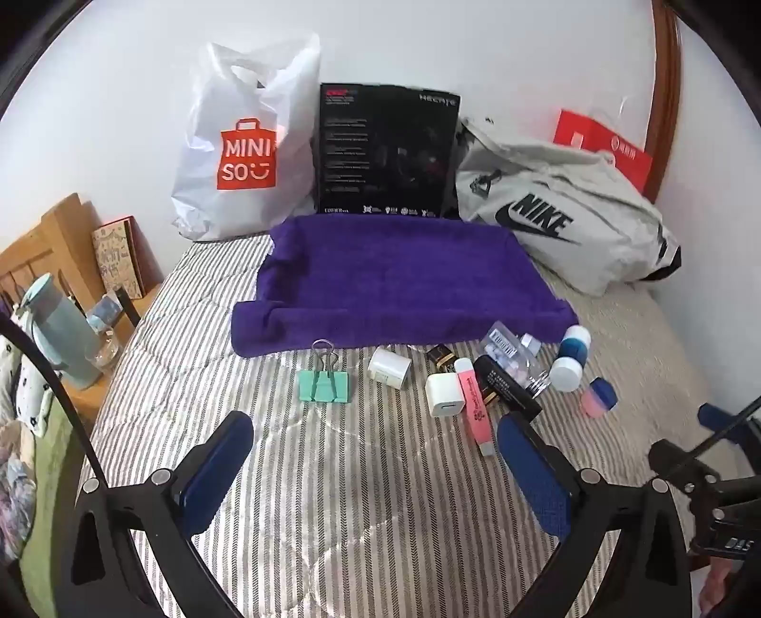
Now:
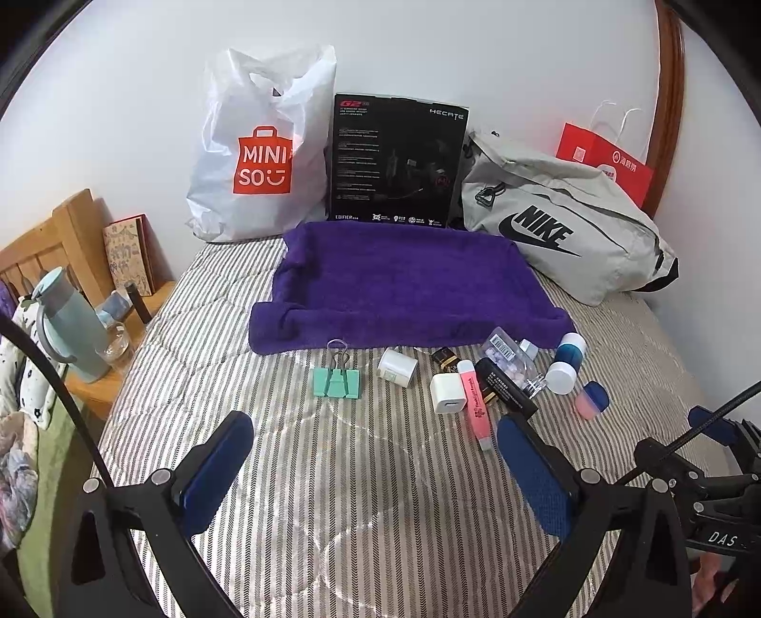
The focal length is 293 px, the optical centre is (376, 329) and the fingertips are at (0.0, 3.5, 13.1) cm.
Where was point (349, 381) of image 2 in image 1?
[337, 384]
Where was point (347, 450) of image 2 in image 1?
[337, 459]
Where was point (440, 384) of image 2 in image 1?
[436, 385]
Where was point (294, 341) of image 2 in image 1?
[279, 342]
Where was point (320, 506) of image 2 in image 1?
[308, 520]
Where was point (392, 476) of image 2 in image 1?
[385, 487]
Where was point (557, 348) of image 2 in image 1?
[561, 343]
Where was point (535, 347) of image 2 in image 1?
[537, 342]
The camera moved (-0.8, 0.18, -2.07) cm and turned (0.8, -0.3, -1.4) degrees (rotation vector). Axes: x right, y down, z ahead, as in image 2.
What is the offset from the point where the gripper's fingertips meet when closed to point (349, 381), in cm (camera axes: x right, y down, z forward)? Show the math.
Same point in image 1: (337, 384)
Lens distortion: small
Corrected for the turn = (337, 384) rotated by (-0.8, 0.3, 1.4) degrees = (337, 387)
Disparity in x = 337 - 349 = -12 px
Pixels from centre = 337 - 376 = -39 px
Depth = (focal length · move right - pixels from centre · move ahead) / disparity = (293 · (-0.8) - (-39) · (-2.07)) / (-12) = (-234.4 - 80.73) / (-12) = -315.13 / (-12) = 26.3 cm
Right of the camera = (x - centre x) · depth / focal length = (349 - 376) · 26.3 / 293 = -2.4 cm
Down from the camera = (y - centre y) · depth / focal length = (381 - 329) · 26.3 / 293 = 4.7 cm
Offset = (right, down, depth) - fingertips = (-2.4, 4.7, 26.3) - (0.0, 3.5, 13.1) = (-2.4, 1.2, 13.2) cm
Would closing now pinch that exact spot? no
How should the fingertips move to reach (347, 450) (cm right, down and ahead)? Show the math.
Same point in image 1: (337, 459)
Lens distortion: too large to triangulate
Depth ≈ 22.3 cm
Right of the camera ≈ -2.3 cm
Down from the camera ≈ 9.8 cm
Offset = (right, down, depth) - fingertips = (-2.3, 9.8, 22.3) - (0.0, 3.5, 13.1) = (-2.3, 6.3, 9.2) cm
Would closing now pinch that exact spot? no
